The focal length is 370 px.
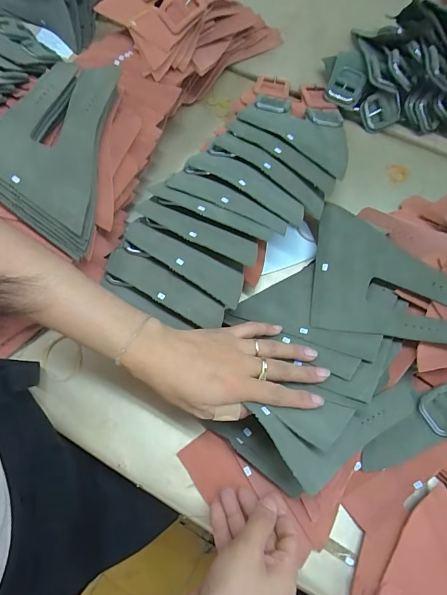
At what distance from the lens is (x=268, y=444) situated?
360 millimetres

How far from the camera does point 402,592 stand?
317 mm

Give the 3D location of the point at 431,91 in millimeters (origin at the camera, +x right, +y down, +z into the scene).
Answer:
(260, -258, 467)

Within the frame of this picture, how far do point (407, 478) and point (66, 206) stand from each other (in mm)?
432

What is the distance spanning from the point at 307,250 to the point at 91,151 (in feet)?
0.874

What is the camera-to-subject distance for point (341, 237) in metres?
0.429

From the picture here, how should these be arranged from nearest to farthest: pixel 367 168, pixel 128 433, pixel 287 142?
pixel 128 433
pixel 287 142
pixel 367 168

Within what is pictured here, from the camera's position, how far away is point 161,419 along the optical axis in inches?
15.61

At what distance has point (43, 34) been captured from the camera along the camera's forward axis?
22.37 inches

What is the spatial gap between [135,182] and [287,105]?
20.9 cm

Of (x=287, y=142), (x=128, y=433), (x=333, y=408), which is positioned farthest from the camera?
(x=287, y=142)

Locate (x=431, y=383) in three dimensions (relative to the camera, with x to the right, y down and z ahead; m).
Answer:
(0.212, 0.087, 0.380)

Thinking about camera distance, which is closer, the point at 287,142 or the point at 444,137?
the point at 287,142

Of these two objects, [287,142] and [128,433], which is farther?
[287,142]

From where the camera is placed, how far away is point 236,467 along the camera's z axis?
1.206ft

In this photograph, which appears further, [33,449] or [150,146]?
[150,146]

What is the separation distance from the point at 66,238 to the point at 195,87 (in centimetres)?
28.6

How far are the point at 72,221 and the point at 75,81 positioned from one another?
176 millimetres

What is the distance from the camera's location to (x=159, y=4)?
1.577ft

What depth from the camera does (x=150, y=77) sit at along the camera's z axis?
0.467 m

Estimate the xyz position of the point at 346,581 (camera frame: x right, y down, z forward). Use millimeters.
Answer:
(114, 262, 344)

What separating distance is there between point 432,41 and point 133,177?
39.1 cm

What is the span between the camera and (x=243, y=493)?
35.5cm
